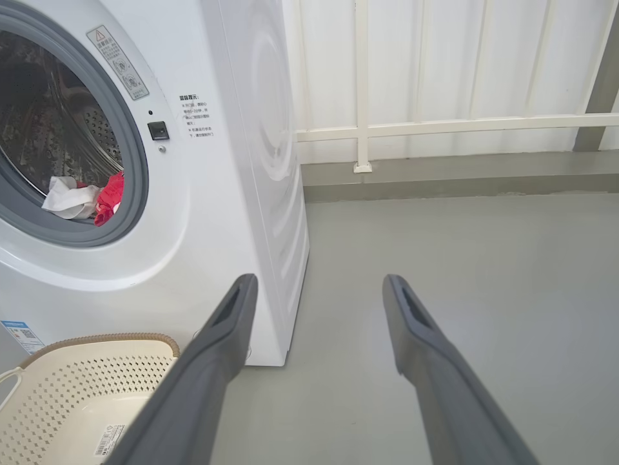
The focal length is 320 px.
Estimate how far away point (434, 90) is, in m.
1.01
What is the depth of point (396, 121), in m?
1.06
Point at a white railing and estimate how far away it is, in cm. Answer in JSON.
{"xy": [365, 133], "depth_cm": 104.5}
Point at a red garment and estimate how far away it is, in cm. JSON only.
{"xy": [111, 194], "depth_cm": 49.3}
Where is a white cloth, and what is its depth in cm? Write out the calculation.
Position in the image: (70, 202)
Edge pixels: (49, 191), (95, 206)
Span in pixels = √((95 - 49)² + (206 - 191)²) = 48 px
Physical span ≈ 7.5 cm
Depth = focal length × physical span / span in pixels = 320 × 7.5 / 48 = 50.0 cm
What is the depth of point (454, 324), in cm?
61.1
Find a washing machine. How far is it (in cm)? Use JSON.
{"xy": [185, 110], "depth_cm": 33.3}
